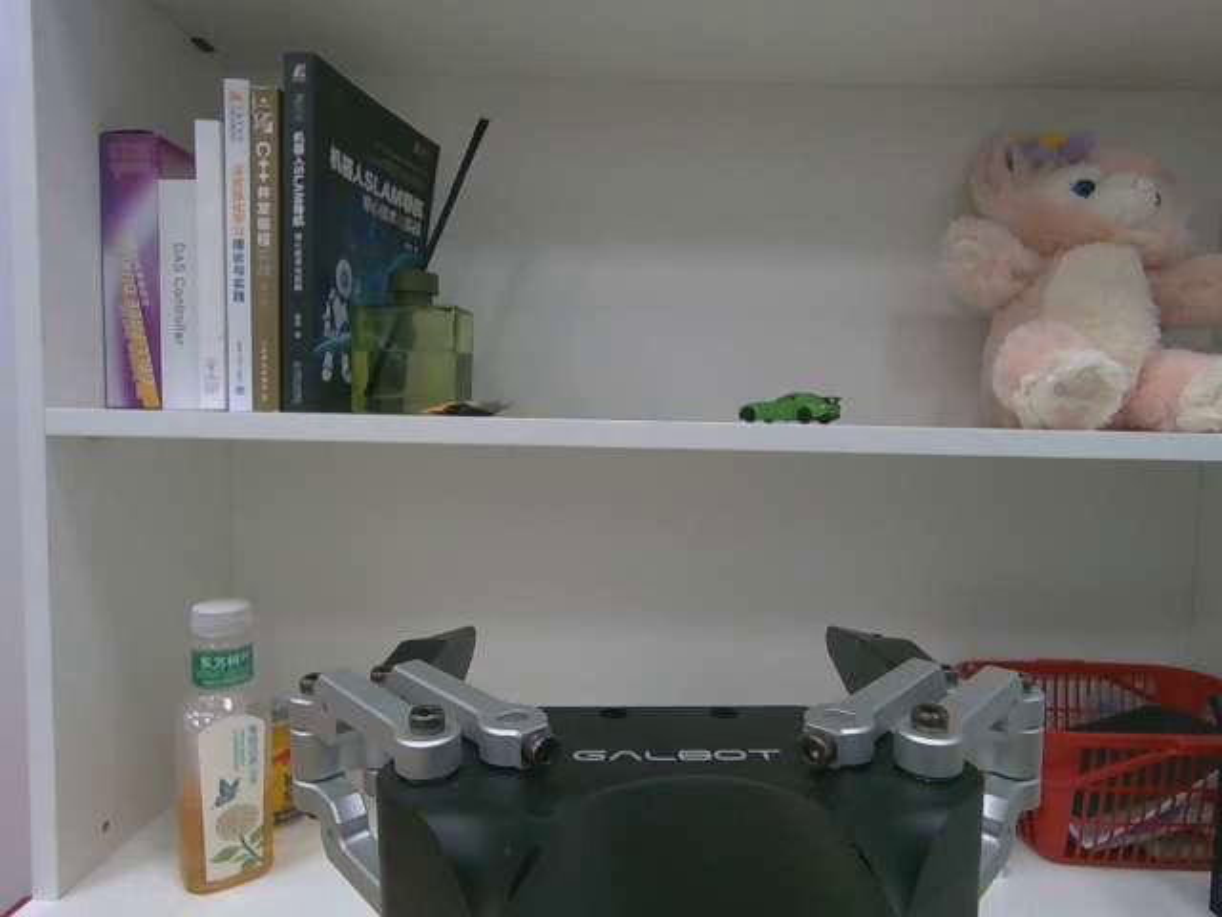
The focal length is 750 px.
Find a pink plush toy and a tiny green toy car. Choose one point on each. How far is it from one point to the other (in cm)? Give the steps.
Pink plush toy: at (1075, 253), depth ≈ 62.2 cm
Tiny green toy car: at (804, 405), depth ≈ 58.7 cm
Difference in the image plane ≈ 27.0 cm
Depth difference = 62.2 - 58.7 = 3.5 cm
Total distance = √(difference in the image plane² + depth difference²) = √(27.0² + 3.5²) = 27.2 cm
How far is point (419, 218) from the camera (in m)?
0.71
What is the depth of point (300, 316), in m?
0.55
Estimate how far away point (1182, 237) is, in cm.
62.8
